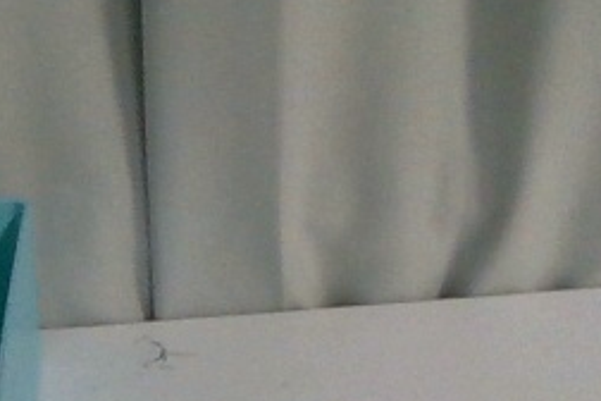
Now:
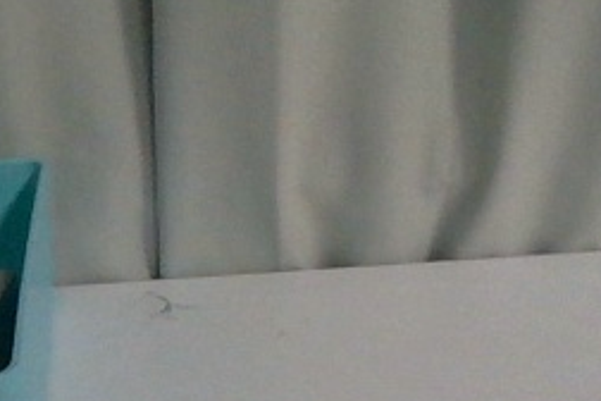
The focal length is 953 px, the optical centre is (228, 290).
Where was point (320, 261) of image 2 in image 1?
[325, 299]
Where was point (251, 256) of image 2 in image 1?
[251, 295]
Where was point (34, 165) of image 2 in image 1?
[15, 206]
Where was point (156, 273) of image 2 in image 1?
[149, 314]
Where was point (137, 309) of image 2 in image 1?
[129, 356]
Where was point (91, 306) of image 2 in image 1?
[80, 352]
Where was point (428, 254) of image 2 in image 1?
[440, 290]
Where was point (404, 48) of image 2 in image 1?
[417, 75]
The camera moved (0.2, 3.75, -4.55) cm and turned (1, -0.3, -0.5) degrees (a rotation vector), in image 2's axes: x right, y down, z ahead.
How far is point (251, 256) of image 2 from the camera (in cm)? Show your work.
In image 1: (251, 295)
Lens distortion: small
With the camera's turn undone = (251, 295) rotated by (-1, 0.3, 0.5) degrees = (256, 312)
Shift in y = 312 - 256 = 56 px
Pixels from centre = 312 - 290 = 22 px
Depth = (focal length × move down - pixels from centre × move ahead) / shift = (953 × 3.75 - 22 × (-4.55)) / 56 = (3573.75 - (-100.1)) / 56 = 3673.85 / 56 = 65.6 cm
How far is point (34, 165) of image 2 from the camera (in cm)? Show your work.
In image 1: (15, 206)
Lens distortion: small
With the camera's turn undone = (15, 206) rotated by (-1, 0.3, 0.5) degrees = (21, 221)
Shift in y = 221 - 165 = 56 px
Pixels from centre = 221 - 290 = -69 px
Depth = (focal length × move down - pixels from centre × move ahead) / shift = (953 × 3.75 - (-69) × (-4.55)) / 56 = (3573.75 - 313.95) / 56 = 3259.8 / 56 = 58.2 cm
